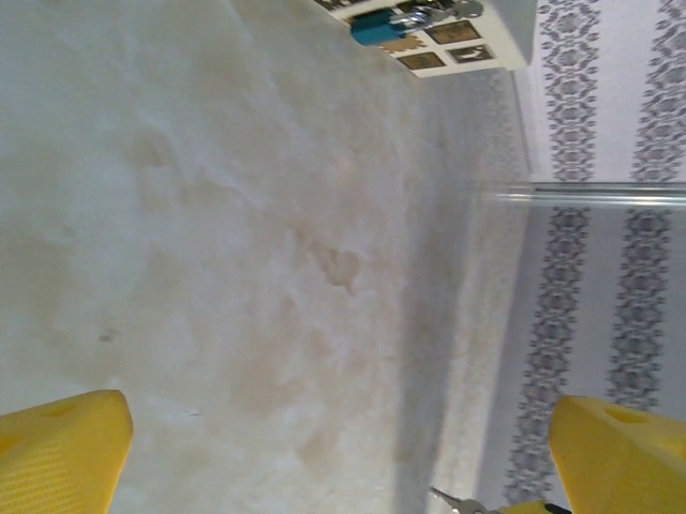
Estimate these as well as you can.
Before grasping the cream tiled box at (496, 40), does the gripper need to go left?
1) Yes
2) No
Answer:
2)
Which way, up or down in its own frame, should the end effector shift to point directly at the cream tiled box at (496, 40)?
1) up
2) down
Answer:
1)
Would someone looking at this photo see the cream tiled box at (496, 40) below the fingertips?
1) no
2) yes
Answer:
1)
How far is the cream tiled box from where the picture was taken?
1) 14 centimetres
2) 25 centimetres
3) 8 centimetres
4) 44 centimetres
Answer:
2)
